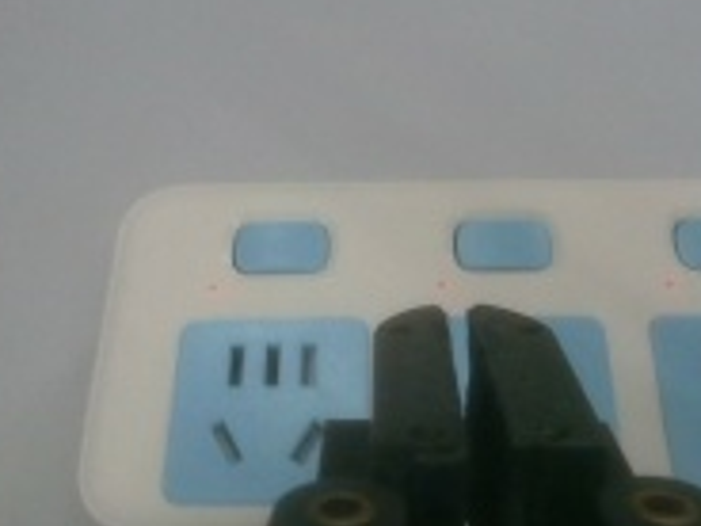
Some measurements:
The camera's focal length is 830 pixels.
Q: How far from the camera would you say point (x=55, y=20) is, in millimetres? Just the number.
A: 238
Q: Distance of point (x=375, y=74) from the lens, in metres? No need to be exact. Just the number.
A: 0.22
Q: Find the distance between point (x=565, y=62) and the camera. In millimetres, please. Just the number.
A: 223
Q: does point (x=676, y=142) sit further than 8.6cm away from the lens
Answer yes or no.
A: Yes
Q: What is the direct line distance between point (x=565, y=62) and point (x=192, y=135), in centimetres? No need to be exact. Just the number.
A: 10
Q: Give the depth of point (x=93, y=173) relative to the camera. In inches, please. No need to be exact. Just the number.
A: 8
